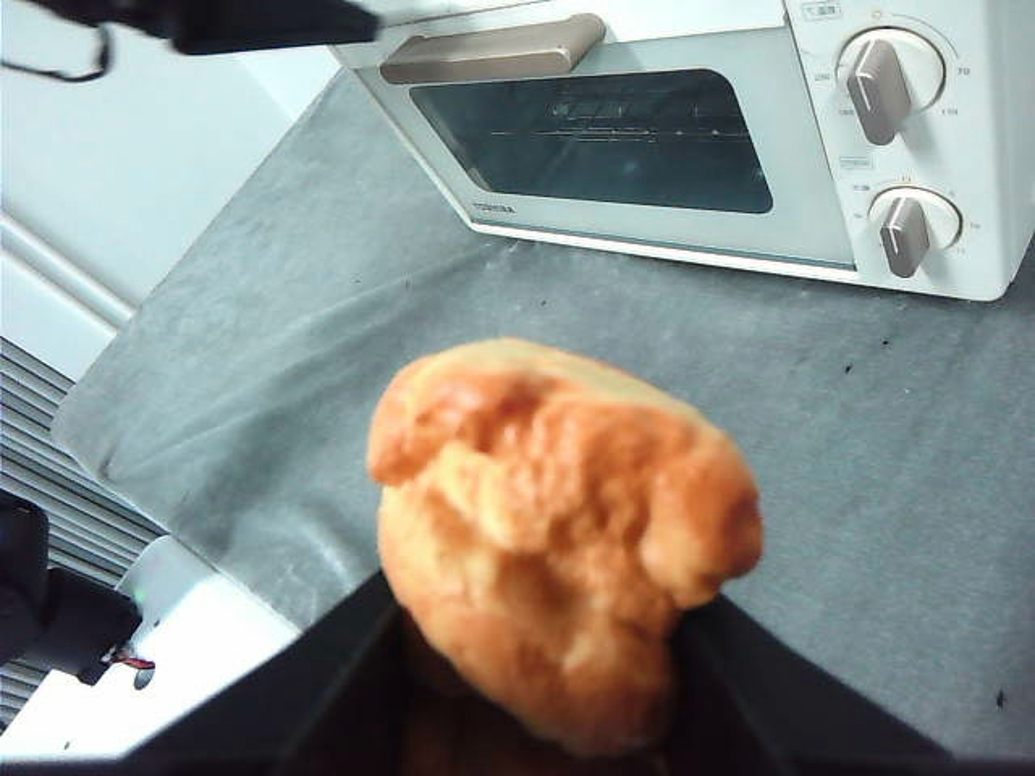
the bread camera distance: 8.1 centimetres
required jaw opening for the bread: 4.3 centimetres
